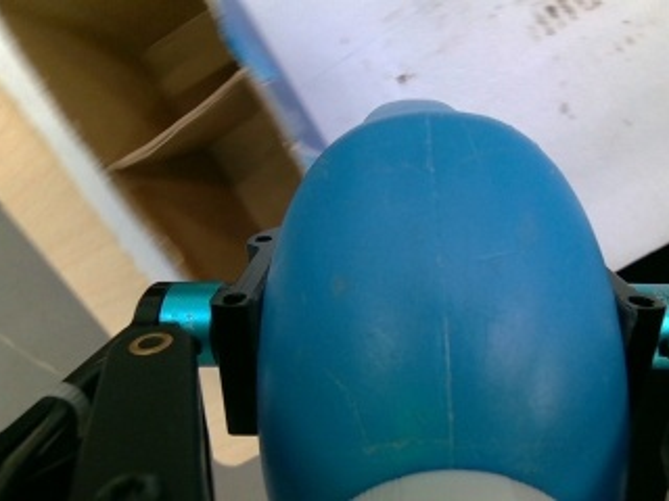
farther from camera: point (34,322) or point (425,57)?
a: point (425,57) b: point (34,322)
b
Next, the distance between point (306,90) and point (120,282).
a: 0.272 m b: 0.466 m c: 0.158 m d: 0.798 m
a
hey which is further back, point (584,161) or point (120,282)
a: point (584,161) b: point (120,282)
b
